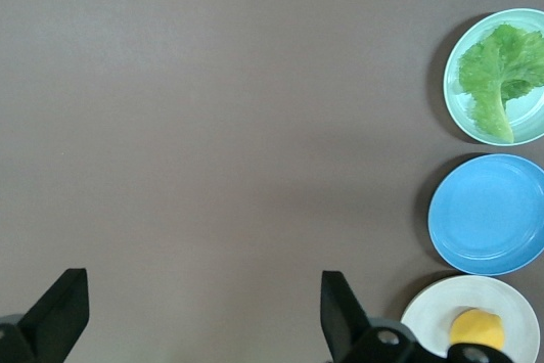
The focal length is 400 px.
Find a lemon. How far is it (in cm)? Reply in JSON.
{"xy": [474, 325], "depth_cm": 62.8}
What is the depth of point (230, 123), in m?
0.623
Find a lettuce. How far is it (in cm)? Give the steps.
Pixel: (510, 62)
Edge pixels: (466, 53), (529, 92)
Size in pixels = sqrt((529 - 466)**2 + (92 - 53)**2) = 74 px
Real size ~ 10.9 cm
Depth = focal length * real size / size in pixels = 400 * 10.9 / 74 = 58.9 cm
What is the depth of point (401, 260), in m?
0.652
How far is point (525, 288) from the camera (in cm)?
65.3
